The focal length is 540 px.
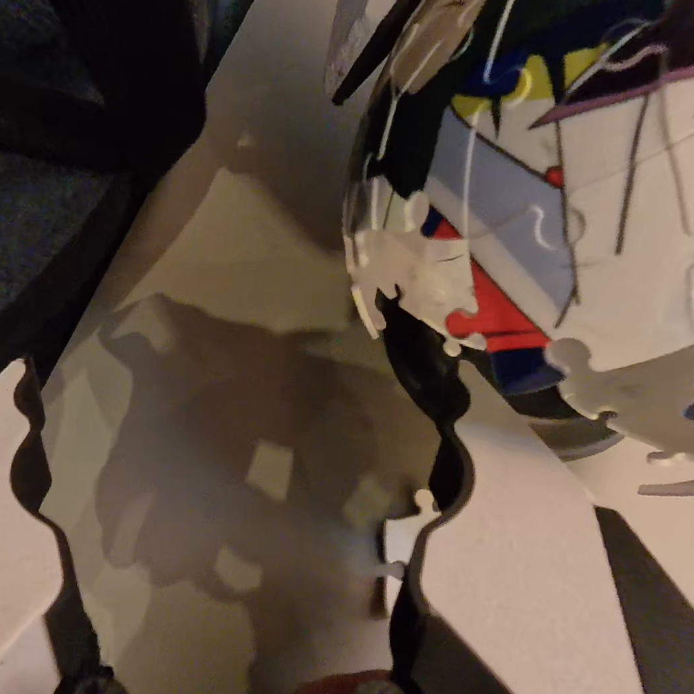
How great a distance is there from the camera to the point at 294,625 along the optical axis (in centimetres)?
14.2

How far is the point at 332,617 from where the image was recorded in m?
0.145

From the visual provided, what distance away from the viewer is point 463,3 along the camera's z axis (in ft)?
0.335

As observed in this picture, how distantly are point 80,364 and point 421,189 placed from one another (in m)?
0.125

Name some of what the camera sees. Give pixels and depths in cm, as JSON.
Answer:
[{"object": "ball", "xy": [635, 184], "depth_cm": 8.2}]

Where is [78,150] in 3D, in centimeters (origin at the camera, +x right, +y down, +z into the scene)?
(-7.1, -5.1, 13.6)

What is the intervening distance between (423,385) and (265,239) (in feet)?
0.313

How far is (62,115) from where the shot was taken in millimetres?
119

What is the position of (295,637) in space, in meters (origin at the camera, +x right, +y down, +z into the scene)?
(-0.015, 0.081, 0.140)

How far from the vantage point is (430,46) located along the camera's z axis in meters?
0.105

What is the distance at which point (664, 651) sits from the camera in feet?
0.231

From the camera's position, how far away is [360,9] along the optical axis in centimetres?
12.7

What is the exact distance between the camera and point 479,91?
0.094 m
